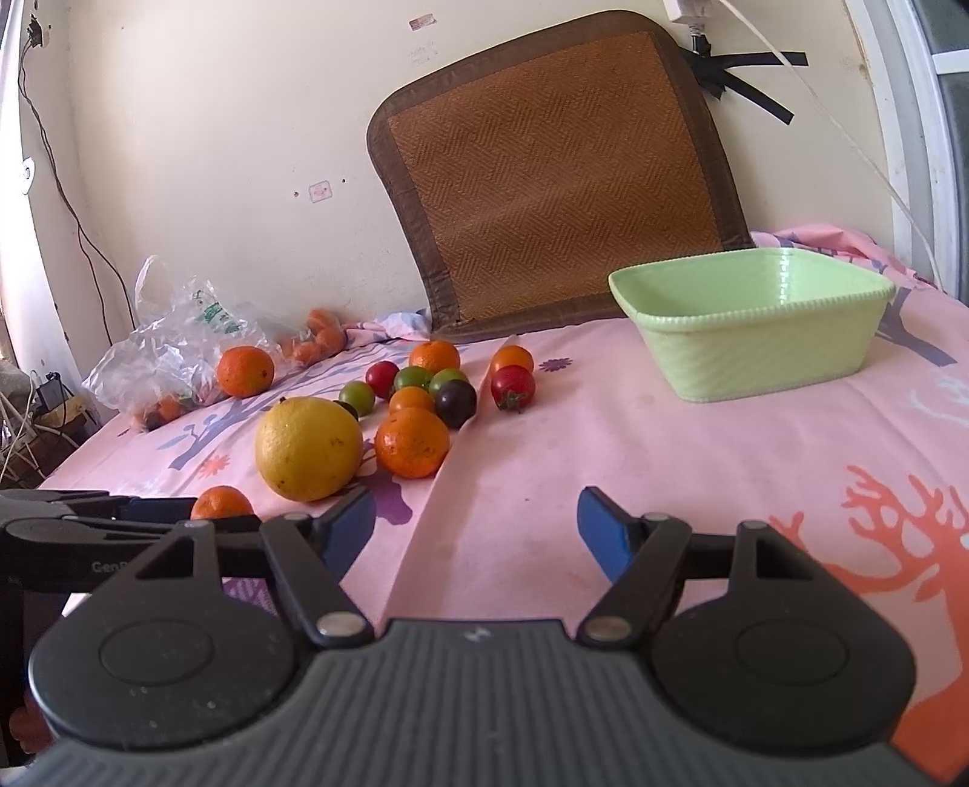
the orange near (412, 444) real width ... 0.04m
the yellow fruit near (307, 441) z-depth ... 0.23m
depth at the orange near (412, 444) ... 0.23m
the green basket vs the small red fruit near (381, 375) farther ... The small red fruit
